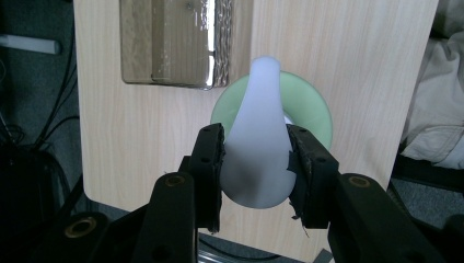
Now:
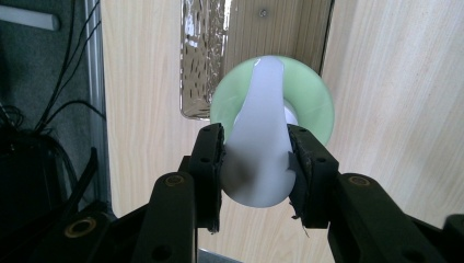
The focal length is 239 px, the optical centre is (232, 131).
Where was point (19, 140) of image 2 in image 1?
[18, 156]
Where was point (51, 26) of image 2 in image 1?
[53, 51]
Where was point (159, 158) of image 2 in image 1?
[120, 135]
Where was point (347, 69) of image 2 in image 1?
[256, 44]
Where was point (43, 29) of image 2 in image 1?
[46, 53]
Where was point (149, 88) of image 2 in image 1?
[111, 74]
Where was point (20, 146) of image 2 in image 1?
[18, 161]
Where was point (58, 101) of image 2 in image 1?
[56, 118]
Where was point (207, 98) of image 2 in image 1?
[154, 77]
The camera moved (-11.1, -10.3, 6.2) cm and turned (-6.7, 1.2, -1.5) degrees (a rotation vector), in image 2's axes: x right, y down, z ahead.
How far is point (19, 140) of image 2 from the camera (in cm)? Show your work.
Same point in image 1: (18, 156)
Lens distortion: small
Corrected for the turn = (18, 156) rotated by (6.7, -1.2, 1.5) degrees = (9, 122)
Parallax in y = 122 - 140 = -18 px
Pixels from centre = 122 - 131 = -9 px
Depth = (focal length * move down - pixels from centre * move ahead) / parallax = (239 * (-10.3) - (-9) * 6.2) / (-18) = (-2461.7 - (-55.8)) / (-18) = -2405.9 / (-18) = 133.7 cm
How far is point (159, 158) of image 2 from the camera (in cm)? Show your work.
Same point in image 1: (120, 135)
Lens distortion: small
Corrected for the turn = (120, 135) rotated by (6.7, -1.2, 1.5) degrees = (113, 104)
Parallax in y = 104 - 158 = -54 px
Pixels from centre = 104 - 131 = -27 px
Depth = (focal length * move down - pixels from centre * move ahead) / parallax = (239 * (-10.3) - (-27) * 6.2) / (-54) = (-2461.7 - (-167.4)) / (-54) = -2294.3 / (-54) = 42.5 cm
